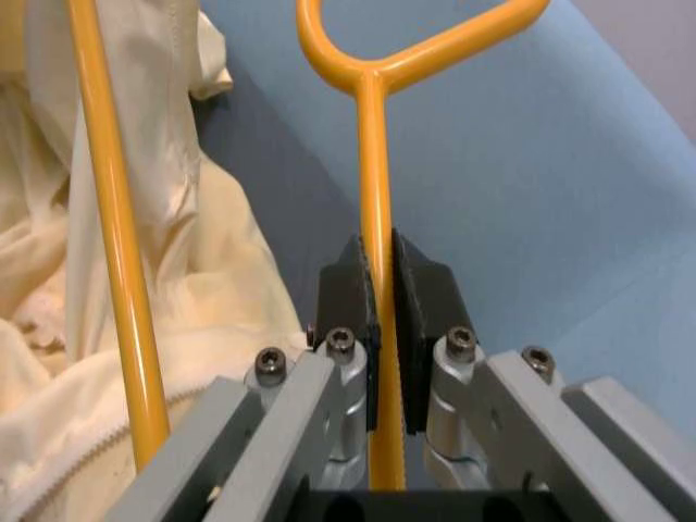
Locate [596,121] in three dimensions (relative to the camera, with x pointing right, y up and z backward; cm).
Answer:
(33.1, 13.9, -45.8)

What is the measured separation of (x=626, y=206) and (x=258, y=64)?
63.2 cm

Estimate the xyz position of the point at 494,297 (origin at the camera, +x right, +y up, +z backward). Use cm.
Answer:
(24.4, -4.2, -57.4)

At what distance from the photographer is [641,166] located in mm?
445

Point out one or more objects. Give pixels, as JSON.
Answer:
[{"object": "cream garment", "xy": [65, 327]}, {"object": "orange hanger", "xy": [375, 163]}]

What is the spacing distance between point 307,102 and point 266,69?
0.100m

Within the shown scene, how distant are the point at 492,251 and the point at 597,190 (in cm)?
15.0

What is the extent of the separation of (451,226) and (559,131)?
181mm

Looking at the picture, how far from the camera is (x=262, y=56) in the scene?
2.228 feet

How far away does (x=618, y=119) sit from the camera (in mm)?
453

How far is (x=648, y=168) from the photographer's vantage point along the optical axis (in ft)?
1.454

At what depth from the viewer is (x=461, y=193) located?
1.839 ft

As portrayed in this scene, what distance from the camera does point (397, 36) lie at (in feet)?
1.805

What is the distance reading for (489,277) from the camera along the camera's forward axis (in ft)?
1.867

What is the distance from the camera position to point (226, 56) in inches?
28.05
